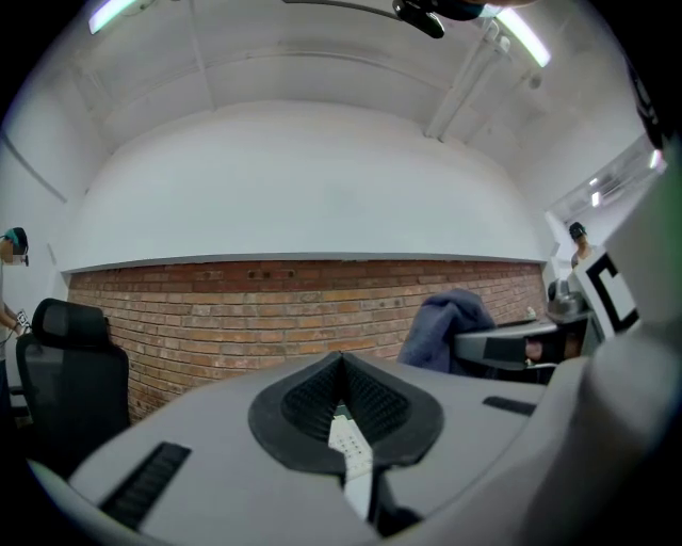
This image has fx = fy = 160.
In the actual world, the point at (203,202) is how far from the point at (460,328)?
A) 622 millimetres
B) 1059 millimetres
B
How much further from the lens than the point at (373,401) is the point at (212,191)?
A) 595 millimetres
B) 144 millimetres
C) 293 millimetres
A
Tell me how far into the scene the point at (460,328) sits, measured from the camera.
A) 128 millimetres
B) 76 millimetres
A
